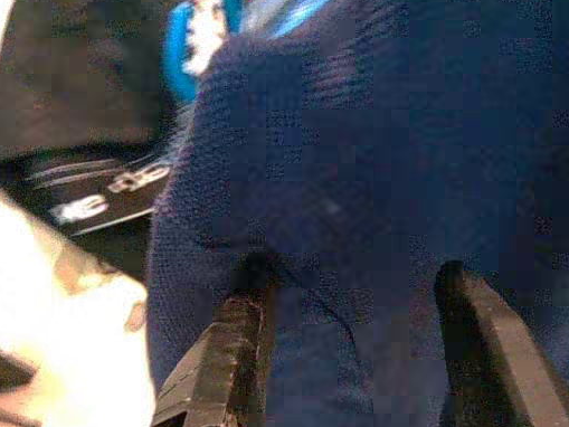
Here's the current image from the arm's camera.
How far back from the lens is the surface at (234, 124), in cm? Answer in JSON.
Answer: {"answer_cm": 7.6}
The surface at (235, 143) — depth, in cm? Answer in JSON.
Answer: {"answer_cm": 7.8}
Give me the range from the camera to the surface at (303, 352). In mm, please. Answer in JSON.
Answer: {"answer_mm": 118}
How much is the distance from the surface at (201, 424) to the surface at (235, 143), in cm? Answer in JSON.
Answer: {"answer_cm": 4.4}
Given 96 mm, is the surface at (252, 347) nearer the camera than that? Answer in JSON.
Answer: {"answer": true}
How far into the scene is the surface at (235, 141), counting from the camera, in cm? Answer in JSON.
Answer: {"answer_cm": 7.8}
